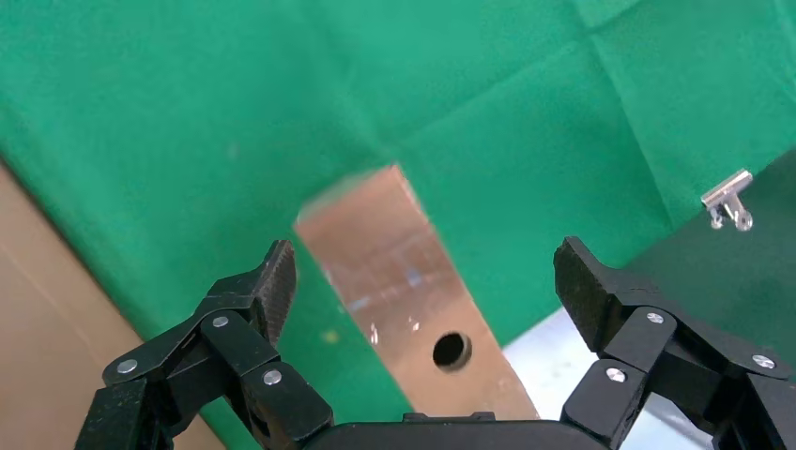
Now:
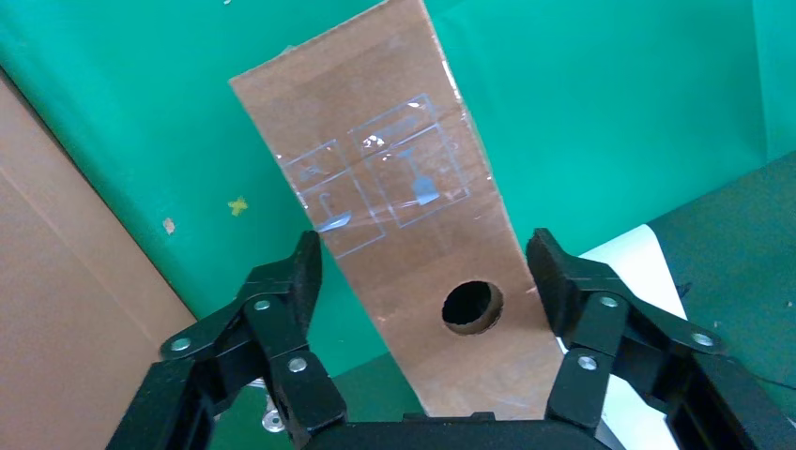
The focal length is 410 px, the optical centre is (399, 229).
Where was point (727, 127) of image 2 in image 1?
[633, 200]
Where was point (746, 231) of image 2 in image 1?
[670, 282]
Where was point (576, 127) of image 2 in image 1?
[514, 211]
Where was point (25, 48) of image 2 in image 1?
[62, 186]
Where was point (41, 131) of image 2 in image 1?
[67, 252]
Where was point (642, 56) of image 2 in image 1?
[556, 154]
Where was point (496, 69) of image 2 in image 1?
[444, 173]
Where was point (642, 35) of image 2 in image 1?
[552, 138]
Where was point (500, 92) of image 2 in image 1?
[450, 189]
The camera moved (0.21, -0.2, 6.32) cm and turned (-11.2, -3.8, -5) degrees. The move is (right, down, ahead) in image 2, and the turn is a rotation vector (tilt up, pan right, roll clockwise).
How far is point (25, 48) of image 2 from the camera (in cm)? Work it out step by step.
Match in image 1: (62, 186)
Lens distortion: small
With the camera's turn undone = (62, 186) rotated by (11.2, 3.8, 5) degrees = (99, 78)
Disparity in x = 99 - 25 = 74 px
Pixels from centre = 99 - 399 = -300 px
Depth = (focal length * move right - pixels from centre * move ahead) / disparity = (410 * 0.21 - (-300) * 6.32) / 74 = (86.1 - (-1896)) / 74 = 1982.1 / 74 = 26.8 cm
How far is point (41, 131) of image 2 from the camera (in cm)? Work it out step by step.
Match in image 1: (67, 252)
Lens distortion: small
With the camera's turn undone = (67, 252) rotated by (11.2, 3.8, 5) degrees = (108, 145)
Disparity in x = 108 - 41 = 67 px
Pixels from centre = 108 - 399 = -291 px
Depth = (focal length * move right - pixels from centre * move ahead) / disparity = (410 * 0.21 - (-291) * 6.32) / 67 = (86.1 - (-1839.12)) / 67 = 1925.22 / 67 = 28.7 cm
